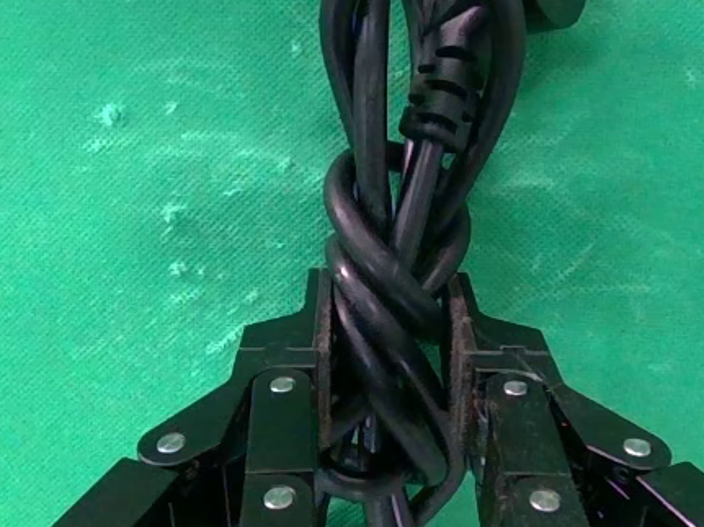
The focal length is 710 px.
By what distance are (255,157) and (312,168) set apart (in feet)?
0.047

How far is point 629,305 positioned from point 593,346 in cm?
1.3

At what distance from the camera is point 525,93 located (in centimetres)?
17.0

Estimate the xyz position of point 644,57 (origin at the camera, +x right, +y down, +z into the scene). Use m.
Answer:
(0.068, -0.048, 0.167)

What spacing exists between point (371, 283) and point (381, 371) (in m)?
0.018

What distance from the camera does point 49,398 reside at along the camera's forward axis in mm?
191

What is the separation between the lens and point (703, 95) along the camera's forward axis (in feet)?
0.549

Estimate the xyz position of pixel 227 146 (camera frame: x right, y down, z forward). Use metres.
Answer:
(-0.031, -0.029, 0.176)

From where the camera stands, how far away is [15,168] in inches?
7.14

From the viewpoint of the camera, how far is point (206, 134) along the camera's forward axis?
176 mm

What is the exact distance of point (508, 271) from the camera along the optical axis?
0.177 meters

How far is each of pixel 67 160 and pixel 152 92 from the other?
2.8 centimetres

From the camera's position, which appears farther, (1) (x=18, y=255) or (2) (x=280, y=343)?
(1) (x=18, y=255)

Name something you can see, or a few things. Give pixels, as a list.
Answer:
- power cord (399, 242)

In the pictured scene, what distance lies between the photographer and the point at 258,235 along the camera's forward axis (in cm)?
17.9

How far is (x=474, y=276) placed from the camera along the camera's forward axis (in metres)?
0.178
